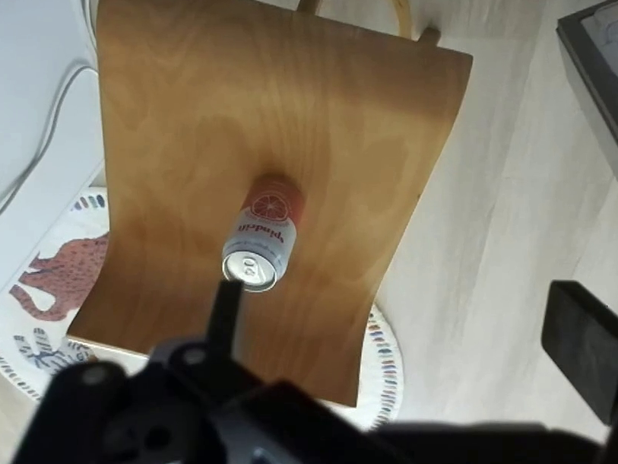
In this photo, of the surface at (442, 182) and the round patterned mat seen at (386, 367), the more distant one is the round patterned mat seen at (386, 367).
